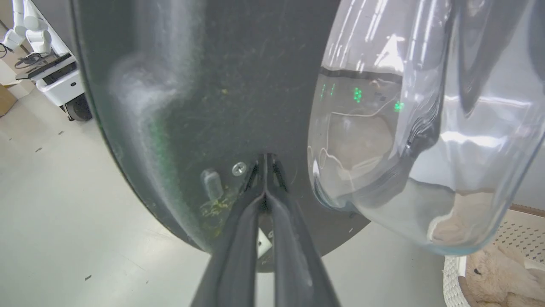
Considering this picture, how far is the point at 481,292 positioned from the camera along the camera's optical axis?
34.0 centimetres

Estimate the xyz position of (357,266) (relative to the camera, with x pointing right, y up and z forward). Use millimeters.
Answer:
(216, -293, 507)

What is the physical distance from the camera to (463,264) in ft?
1.18

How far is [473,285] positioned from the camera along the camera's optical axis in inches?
13.80

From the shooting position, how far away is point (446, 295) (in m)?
0.39

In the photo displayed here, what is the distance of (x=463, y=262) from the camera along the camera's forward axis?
35.8 cm

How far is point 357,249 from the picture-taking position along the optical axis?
533 millimetres

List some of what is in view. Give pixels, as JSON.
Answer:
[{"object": "small screw", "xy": [239, 169]}]

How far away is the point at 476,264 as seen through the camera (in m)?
0.36

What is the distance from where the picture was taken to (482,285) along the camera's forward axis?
1.121 ft

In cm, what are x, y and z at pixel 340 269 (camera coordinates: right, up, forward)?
(17.6, -30.3, 51.3)
